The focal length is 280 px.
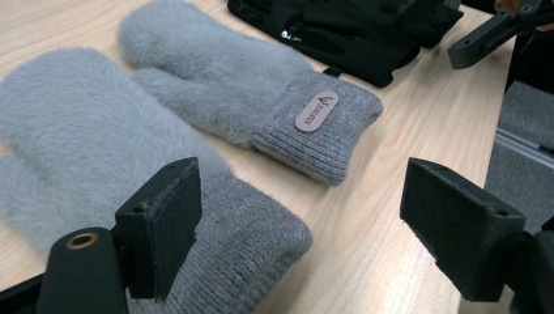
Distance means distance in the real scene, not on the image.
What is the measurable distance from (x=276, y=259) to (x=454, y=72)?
10.39 inches

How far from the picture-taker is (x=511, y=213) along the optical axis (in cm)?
6.4

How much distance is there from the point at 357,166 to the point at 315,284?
0.09 metres

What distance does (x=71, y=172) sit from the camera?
0.15 m

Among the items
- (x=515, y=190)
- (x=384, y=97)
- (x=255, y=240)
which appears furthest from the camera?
(x=515, y=190)

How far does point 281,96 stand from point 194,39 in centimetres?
8.7

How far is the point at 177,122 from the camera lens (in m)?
0.18

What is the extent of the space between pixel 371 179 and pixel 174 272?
148mm

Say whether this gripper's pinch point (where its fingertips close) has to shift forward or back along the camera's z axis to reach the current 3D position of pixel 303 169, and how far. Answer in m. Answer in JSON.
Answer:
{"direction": "forward", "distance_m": 0.060}

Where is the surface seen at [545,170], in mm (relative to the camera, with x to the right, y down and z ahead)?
(1010, 51, 1061)

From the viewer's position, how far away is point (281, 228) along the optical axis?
0.13m

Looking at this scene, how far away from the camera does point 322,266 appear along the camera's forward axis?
0.15 m

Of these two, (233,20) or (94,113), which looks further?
(233,20)

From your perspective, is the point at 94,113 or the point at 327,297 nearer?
the point at 327,297

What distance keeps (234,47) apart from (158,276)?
0.18 metres

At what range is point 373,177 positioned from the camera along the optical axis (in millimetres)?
193

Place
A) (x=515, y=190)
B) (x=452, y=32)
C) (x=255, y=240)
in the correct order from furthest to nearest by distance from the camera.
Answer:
(x=515, y=190)
(x=452, y=32)
(x=255, y=240)

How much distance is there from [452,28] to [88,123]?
0.38 metres

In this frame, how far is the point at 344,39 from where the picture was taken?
27.4 cm

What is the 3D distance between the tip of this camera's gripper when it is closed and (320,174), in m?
0.06

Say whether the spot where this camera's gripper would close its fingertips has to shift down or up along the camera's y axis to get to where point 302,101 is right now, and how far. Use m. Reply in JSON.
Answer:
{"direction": "up", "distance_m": 0.044}

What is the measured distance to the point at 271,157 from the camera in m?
0.20

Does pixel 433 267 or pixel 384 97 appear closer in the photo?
pixel 433 267

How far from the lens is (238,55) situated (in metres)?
0.21

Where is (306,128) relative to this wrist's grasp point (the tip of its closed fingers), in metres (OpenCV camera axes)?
(0.008, -0.024, 0.057)

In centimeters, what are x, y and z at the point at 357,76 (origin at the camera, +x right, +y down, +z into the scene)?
(7.2, -7.3, 25.5)

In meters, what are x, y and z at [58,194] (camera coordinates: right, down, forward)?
(-0.110, 0.019, 0.141)
